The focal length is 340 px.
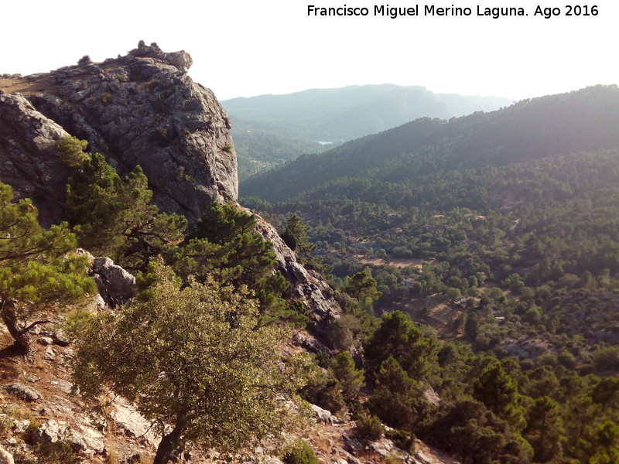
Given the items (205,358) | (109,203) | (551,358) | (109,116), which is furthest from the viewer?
(551,358)

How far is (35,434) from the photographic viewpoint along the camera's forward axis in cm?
1020

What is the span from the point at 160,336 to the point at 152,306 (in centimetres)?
96

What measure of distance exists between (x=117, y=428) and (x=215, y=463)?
13.0 ft

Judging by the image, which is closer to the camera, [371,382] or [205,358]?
[205,358]

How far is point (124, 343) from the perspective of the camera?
10.1 meters

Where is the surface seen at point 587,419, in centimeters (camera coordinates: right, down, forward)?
(1604, 1082, 1980)

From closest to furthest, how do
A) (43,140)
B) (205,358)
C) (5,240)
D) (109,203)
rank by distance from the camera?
(205,358) < (5,240) < (109,203) < (43,140)

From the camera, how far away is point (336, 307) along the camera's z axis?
5459cm

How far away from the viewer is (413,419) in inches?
968

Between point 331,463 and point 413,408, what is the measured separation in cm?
1065

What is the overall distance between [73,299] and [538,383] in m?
42.3

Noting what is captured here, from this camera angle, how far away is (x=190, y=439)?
32.6ft

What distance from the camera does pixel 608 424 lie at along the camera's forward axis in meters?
12.8

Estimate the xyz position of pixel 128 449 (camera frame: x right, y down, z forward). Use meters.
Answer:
(-6.47, 7.80, 12.30)

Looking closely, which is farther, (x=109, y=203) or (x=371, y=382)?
(x=371, y=382)

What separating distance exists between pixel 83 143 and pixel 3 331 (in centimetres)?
3007

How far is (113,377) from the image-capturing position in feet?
33.2

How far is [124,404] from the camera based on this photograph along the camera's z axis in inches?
570

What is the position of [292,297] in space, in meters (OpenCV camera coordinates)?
(-2.25, 8.83, 46.38)

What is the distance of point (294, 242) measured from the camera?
206 feet

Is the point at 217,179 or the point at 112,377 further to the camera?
the point at 217,179

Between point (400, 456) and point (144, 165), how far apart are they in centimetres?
4384
